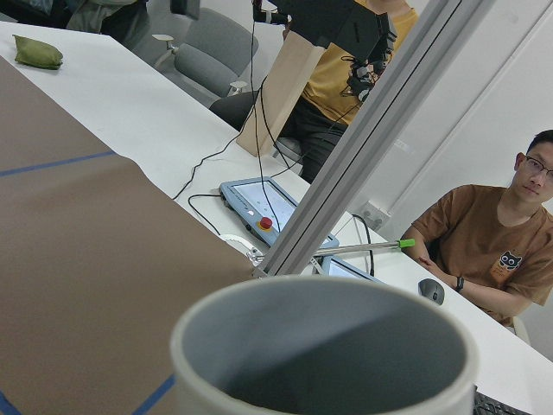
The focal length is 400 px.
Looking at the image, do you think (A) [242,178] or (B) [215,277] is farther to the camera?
(A) [242,178]

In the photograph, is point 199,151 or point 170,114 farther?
point 170,114

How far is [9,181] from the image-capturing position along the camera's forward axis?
59.0cm

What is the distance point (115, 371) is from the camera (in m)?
0.443

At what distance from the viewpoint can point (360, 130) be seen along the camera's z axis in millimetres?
531

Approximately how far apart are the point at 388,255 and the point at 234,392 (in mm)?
1146

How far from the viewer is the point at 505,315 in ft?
4.662

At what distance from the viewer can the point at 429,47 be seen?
472 mm

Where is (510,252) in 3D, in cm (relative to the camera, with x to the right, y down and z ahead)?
(84.1, 16.6, 143.4)

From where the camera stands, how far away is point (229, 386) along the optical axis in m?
0.141

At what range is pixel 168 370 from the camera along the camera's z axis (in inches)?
18.68

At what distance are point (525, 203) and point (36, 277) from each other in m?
1.478

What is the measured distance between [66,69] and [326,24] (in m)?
0.779

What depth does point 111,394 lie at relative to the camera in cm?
42.2

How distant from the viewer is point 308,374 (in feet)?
0.499

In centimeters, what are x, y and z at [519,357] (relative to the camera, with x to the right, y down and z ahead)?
(68.2, 42.5, 111.4)

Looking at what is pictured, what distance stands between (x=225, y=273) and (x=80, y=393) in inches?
11.12

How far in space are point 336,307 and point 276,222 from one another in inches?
33.86

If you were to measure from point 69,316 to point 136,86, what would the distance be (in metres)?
1.046

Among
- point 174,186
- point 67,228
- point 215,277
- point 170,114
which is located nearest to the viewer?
point 67,228

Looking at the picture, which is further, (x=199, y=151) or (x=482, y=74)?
(x=482, y=74)

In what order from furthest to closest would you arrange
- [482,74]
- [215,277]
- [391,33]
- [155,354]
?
[482,74] > [391,33] > [215,277] > [155,354]

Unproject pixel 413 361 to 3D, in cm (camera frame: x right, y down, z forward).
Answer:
(4.7, 5.3, 13.7)
